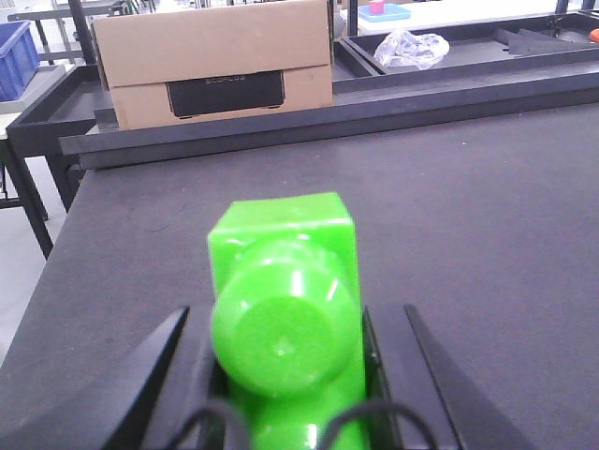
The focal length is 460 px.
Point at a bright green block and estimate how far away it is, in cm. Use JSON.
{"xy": [285, 282], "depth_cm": 8.6}
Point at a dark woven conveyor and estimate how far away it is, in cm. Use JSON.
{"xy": [468, 206], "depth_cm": 80.1}
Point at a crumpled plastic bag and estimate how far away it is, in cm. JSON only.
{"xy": [407, 47], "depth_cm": 189.7}
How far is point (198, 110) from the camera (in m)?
1.027
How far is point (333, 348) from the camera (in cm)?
8.4
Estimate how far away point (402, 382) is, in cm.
8.1
